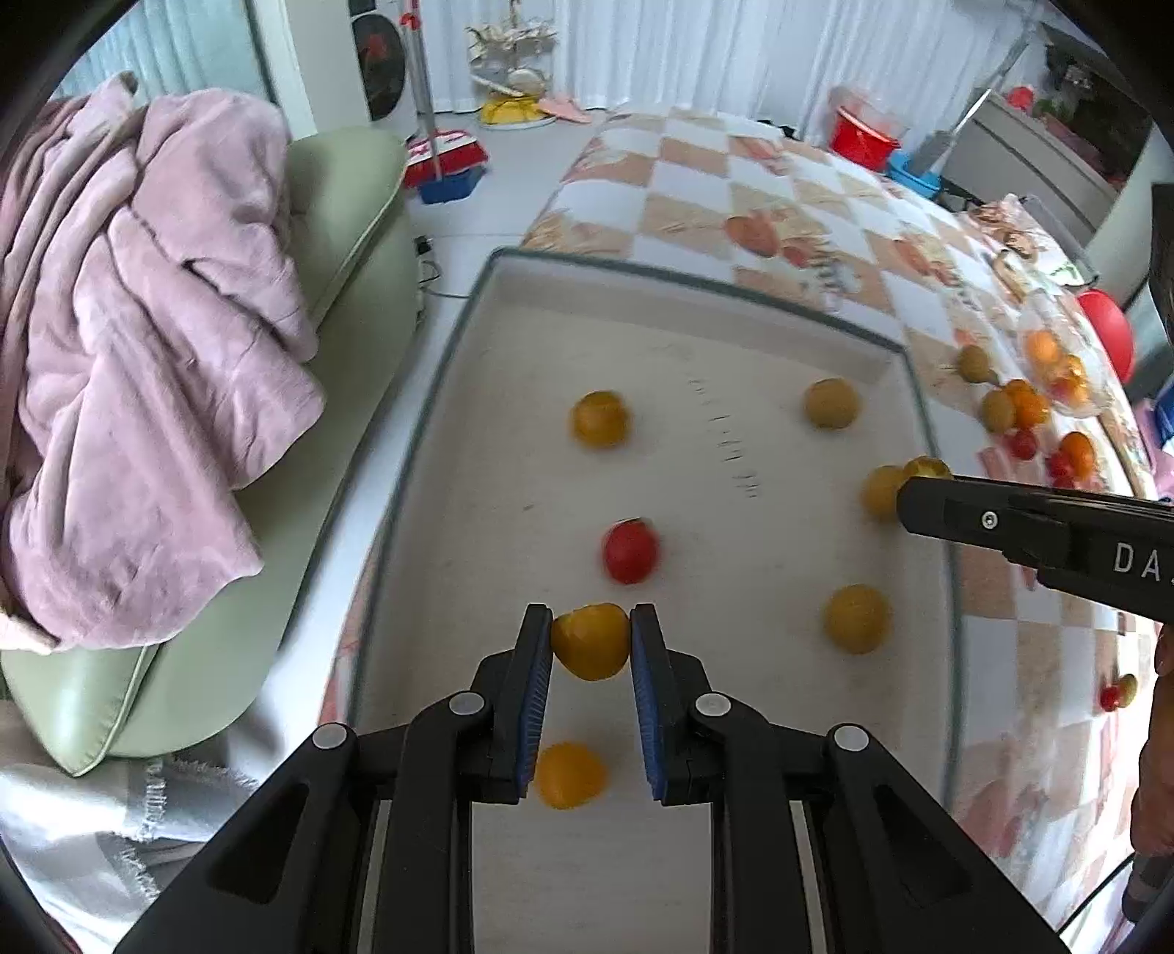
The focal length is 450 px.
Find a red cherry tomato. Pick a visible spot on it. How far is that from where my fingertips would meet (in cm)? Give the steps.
Where the fingertips would meet: pixel (590, 618), depth ≈ 13.1 cm
Red cherry tomato: pixel (629, 544), depth ≈ 14.4 cm
Ahead = object depth - fingertip depth = 14.4 - 13.1 = 1.3 cm
Right of the fingertips ≈ 1.3 cm
Down from the fingertips ≈ -2.1 cm
Straight-line distance = sqrt(ahead^2 + right^2 + down^2) = sqrt(1.3^2 + 1.3^2 + (-2.1)^2) = 2.8 cm
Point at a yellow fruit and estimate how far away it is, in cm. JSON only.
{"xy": [593, 637], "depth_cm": 11.0}
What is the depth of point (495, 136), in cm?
141.7
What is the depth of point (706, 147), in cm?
32.1
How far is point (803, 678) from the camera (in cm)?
14.7
